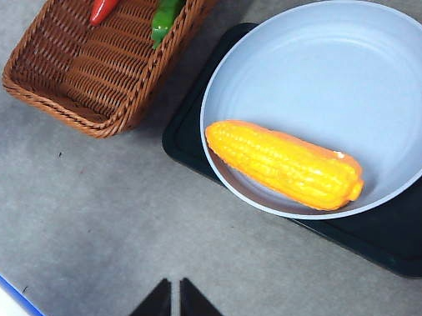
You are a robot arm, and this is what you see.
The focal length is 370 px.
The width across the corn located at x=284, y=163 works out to 4.6 centimeters.
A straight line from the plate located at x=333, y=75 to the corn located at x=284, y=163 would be 11.4 centimeters long.
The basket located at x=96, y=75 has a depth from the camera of 44.7 centimeters.
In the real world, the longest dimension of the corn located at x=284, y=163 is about 13.2 centimeters.
